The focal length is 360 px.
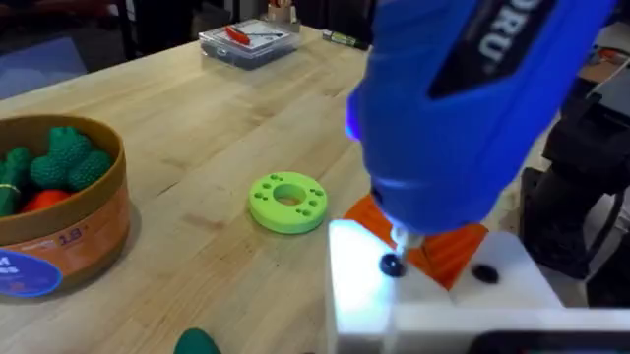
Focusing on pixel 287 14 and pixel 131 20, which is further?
pixel 131 20

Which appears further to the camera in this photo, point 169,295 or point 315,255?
point 315,255

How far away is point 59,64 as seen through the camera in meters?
1.364

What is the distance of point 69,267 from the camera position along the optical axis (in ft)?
0.907

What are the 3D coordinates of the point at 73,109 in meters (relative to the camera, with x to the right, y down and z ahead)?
(-0.341, -0.101, 0.512)

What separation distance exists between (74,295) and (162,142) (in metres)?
0.236

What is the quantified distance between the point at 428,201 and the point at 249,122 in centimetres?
48.5

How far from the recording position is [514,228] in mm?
442

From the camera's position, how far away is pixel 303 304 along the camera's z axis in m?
0.317

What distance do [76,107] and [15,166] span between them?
10.53 inches

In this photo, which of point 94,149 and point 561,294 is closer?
point 94,149

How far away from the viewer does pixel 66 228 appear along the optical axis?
0.829 feet

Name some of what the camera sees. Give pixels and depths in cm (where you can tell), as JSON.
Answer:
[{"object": "clear parts box", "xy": [246, 56]}, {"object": "white holder", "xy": [433, 305]}, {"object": "vegetable", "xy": [197, 341]}, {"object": "tan bucket", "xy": [88, 221], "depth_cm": 26.5}, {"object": "bright green holed disc", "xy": [287, 201], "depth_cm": 41.7}, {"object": "screwdriver", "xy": [463, 108], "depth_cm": 7.7}]

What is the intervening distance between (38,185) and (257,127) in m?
0.300

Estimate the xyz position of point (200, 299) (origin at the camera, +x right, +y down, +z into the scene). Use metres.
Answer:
(-0.096, 0.102, 0.307)

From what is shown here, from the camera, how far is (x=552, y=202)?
0.420 meters

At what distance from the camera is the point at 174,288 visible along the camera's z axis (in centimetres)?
31.1

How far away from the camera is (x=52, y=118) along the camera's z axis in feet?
1.048
